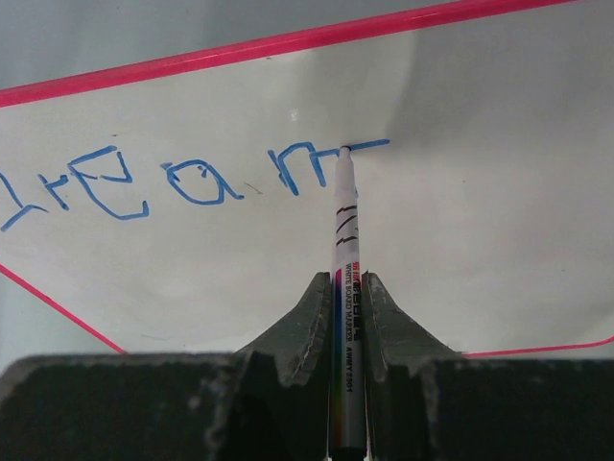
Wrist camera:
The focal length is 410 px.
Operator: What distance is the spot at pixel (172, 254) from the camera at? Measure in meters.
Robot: Approximately 0.256 m
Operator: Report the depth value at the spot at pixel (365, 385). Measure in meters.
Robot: Approximately 0.101 m
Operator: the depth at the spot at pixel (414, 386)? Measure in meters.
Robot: Approximately 0.040 m
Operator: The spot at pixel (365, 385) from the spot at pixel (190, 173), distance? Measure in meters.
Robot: Approximately 0.140 m
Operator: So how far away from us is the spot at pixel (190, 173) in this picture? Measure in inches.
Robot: Approximately 8.0 in
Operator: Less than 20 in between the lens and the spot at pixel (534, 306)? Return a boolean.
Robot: True
